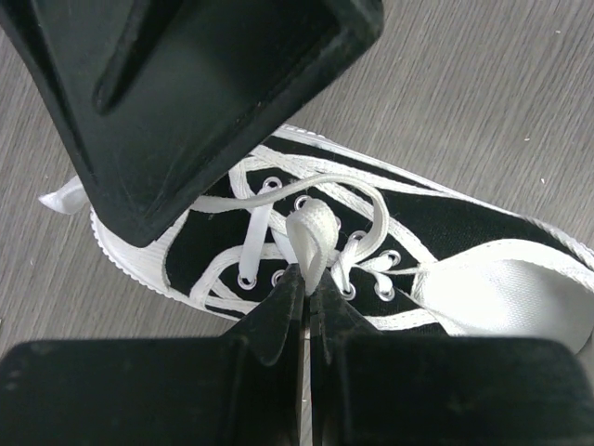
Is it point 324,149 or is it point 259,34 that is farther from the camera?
point 324,149

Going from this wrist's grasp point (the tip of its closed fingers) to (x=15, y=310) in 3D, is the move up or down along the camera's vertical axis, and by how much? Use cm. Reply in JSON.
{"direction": "down", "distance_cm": 3.0}

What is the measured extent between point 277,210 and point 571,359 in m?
0.139

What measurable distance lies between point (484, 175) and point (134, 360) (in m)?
0.212

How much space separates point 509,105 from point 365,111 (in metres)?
0.076

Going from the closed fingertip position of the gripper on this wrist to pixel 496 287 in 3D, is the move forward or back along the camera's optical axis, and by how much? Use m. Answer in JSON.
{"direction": "forward", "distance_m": 0.019}

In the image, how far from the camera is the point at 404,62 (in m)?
0.206

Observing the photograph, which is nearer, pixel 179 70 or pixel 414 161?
pixel 179 70

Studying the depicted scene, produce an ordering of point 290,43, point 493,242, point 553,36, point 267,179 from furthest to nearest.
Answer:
1. point 553,36
2. point 267,179
3. point 493,242
4. point 290,43

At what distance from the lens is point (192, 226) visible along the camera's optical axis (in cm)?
17.9

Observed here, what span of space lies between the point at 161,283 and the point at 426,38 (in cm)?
17.9

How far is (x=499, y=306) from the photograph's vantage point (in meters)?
0.171

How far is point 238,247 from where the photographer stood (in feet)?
0.564

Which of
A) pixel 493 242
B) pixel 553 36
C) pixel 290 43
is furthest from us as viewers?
pixel 553 36

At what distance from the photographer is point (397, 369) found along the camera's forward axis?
0.110ft

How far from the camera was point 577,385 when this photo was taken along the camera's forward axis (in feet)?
0.102

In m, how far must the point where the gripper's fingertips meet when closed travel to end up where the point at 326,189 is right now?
0.037

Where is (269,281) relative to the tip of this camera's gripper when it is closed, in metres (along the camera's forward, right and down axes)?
(0.019, -0.014, 0.005)

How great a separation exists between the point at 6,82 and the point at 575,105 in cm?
30.1

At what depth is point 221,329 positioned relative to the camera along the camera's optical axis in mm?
224

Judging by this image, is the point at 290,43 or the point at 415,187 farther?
the point at 415,187

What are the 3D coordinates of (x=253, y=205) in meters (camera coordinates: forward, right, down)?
(0.168, -0.018, -0.007)

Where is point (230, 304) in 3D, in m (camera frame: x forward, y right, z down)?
(0.174, -0.028, 0.035)

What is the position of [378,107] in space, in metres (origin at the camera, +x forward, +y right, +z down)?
(0.209, 0.043, -0.061)

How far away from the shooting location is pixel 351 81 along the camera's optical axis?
0.685ft

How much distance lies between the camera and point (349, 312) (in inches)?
3.82

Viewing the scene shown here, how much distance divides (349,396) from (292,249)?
0.416 ft
